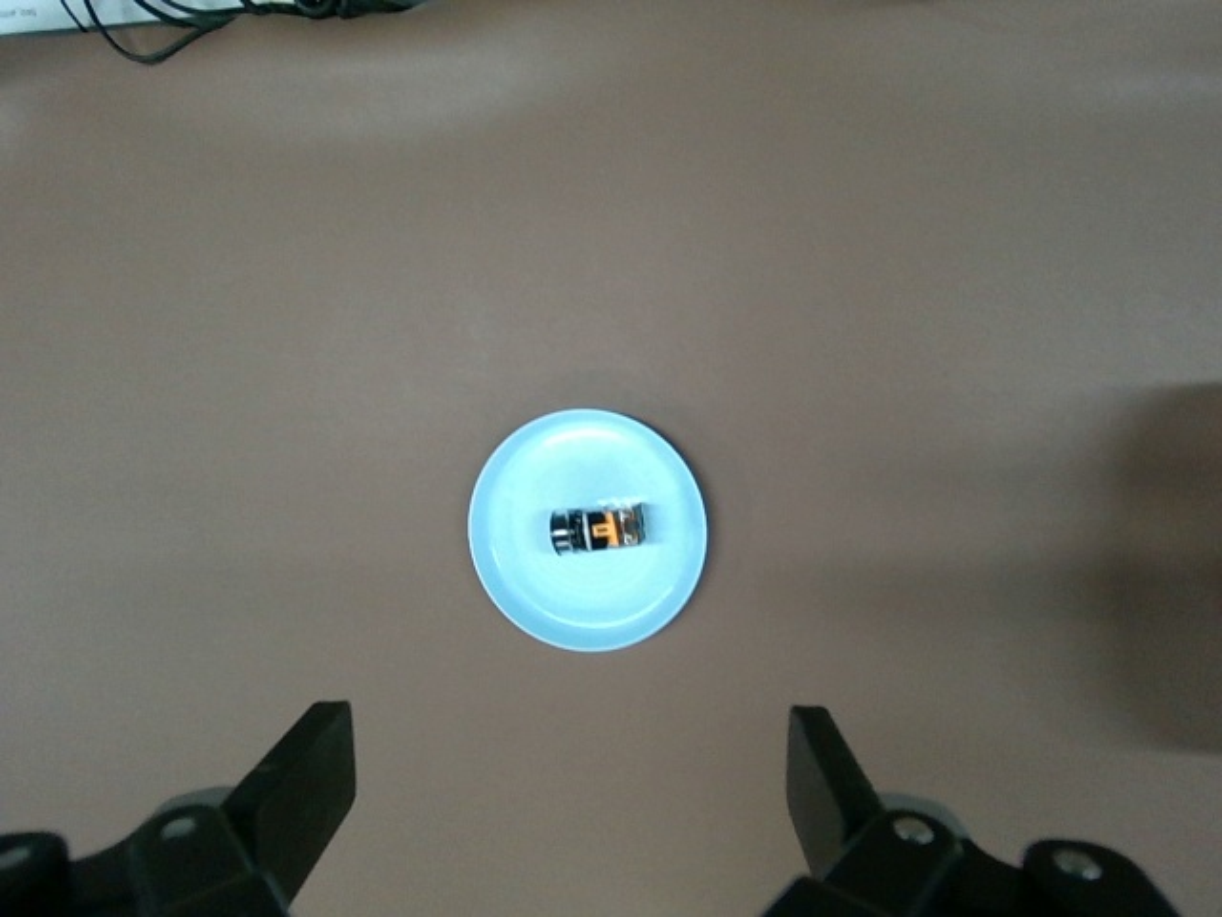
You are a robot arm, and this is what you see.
Is the blue plate's width under 0.4m? -> Yes
